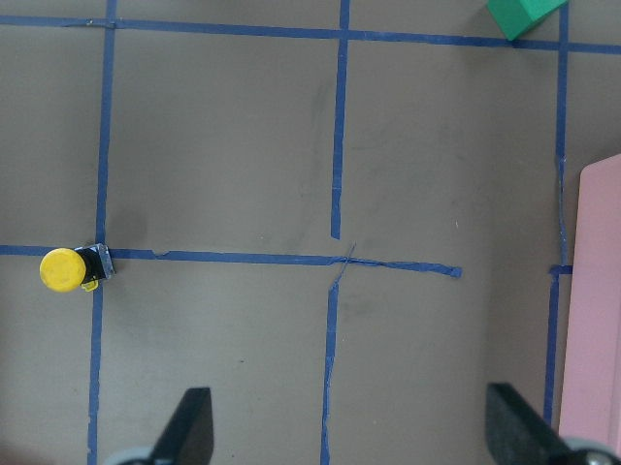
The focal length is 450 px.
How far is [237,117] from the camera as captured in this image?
46.6 cm

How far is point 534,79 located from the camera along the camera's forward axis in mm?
474

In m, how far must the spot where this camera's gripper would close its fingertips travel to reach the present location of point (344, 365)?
0.33

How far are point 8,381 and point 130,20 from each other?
0.39 meters

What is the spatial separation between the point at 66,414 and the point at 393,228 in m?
0.39

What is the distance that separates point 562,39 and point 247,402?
19.97 inches

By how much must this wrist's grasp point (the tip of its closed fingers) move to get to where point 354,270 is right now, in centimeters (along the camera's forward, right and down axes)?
(31.3, 3.3, -1.9)

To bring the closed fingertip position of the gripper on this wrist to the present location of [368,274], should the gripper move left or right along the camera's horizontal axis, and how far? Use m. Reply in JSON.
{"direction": "right", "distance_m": 0.047}

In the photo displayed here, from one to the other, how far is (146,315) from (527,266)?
0.40 meters

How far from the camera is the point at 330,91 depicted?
1.537 feet

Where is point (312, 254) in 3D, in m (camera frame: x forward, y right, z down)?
(0.472, 0.001, 0.021)

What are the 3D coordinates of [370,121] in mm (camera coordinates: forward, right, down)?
(470, 61, -118)

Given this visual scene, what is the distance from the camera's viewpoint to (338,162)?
1.543 ft

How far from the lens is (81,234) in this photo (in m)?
0.46

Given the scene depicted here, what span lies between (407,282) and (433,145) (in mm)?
146

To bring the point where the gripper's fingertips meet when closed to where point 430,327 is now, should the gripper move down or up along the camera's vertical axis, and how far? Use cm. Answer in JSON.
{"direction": "down", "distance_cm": 4.2}

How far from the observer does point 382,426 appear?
1.567 ft

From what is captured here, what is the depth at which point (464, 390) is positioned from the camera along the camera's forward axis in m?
0.48

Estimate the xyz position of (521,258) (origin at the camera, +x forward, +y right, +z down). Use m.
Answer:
(0.478, 0.223, 0.026)

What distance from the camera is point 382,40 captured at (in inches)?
18.46

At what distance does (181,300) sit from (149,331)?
4.6cm

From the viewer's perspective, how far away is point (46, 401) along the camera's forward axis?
46.6cm
